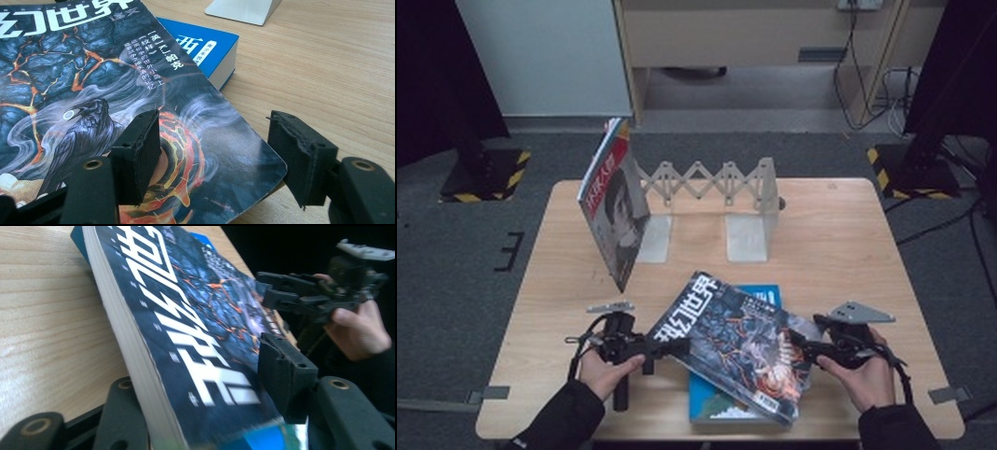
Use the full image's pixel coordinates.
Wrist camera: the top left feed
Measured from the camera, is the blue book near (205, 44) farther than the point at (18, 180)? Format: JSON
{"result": true}
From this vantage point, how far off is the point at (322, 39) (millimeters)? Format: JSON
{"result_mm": 212}
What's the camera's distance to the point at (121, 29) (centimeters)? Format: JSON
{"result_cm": 17.5}
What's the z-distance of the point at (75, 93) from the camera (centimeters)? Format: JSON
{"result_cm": 12.6}
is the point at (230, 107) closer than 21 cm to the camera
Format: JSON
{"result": true}
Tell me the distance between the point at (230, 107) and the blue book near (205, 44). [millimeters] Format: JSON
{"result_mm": 83}
